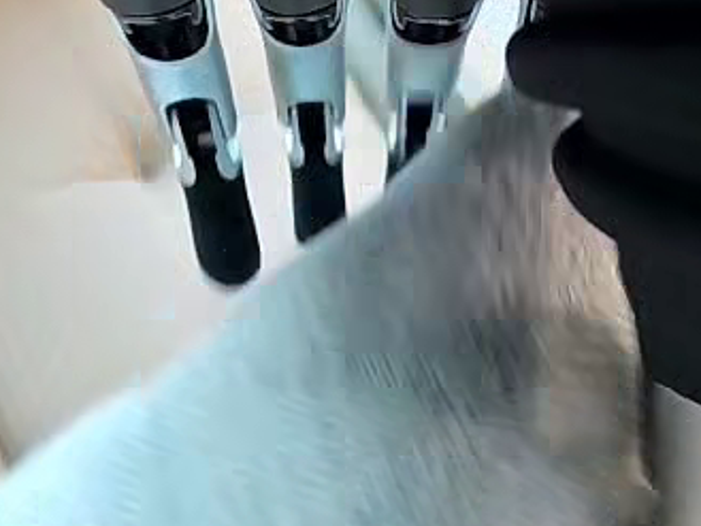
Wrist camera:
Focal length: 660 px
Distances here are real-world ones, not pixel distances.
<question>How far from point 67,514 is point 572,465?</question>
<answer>about 6.9 centimetres</answer>
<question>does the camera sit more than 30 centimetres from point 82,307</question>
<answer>yes</answer>
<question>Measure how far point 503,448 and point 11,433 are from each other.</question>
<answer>about 39.9 centimetres</answer>
